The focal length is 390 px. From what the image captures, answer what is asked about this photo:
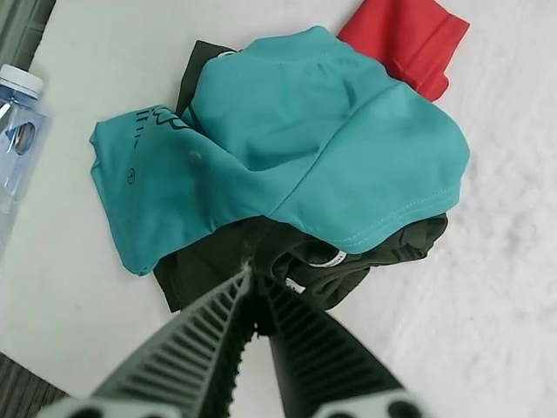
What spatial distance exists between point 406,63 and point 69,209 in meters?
0.30

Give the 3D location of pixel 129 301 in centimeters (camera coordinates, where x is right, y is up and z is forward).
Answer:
(-12.5, -7.7, 32.8)

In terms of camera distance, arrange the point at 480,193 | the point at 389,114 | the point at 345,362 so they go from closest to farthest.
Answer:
the point at 345,362 < the point at 389,114 < the point at 480,193

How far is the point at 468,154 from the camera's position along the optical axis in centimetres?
23.9

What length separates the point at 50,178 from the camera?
0.36m

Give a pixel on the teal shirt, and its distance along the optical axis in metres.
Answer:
[305, 148], 0.224 metres

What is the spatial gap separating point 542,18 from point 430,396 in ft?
0.89

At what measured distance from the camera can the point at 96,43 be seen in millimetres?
360

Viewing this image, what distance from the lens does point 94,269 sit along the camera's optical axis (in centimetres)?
33.9

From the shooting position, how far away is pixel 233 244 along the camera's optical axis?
0.26 meters

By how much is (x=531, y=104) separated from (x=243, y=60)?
19.5 centimetres

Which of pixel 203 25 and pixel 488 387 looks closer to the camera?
pixel 488 387

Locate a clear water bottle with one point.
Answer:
(17, 131)

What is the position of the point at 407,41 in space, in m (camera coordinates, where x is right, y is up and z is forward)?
(0.088, 0.115, 0.270)

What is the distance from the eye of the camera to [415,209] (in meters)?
0.24

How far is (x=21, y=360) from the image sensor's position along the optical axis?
0.35 m

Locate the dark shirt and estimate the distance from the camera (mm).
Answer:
(296, 262), 265 mm

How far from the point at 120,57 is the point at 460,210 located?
31.0 cm

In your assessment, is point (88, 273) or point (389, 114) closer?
point (389, 114)

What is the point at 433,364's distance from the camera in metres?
0.27
